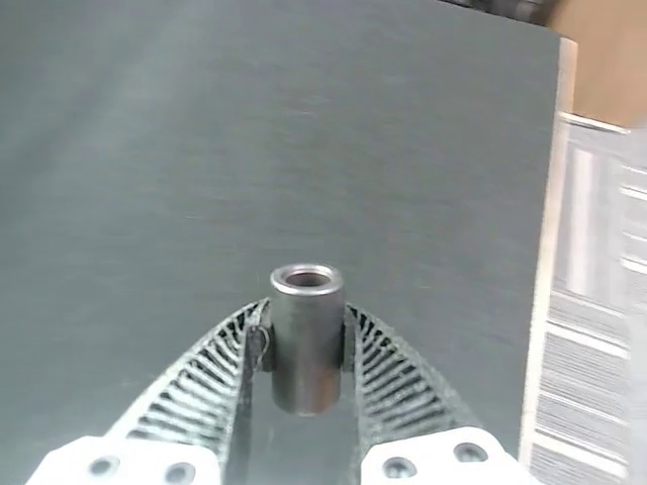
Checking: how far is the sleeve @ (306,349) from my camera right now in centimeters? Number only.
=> 11.9
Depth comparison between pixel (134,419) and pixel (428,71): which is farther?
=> pixel (428,71)
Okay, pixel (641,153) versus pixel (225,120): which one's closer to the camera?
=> pixel (225,120)
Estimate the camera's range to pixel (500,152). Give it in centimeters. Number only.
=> 29.1
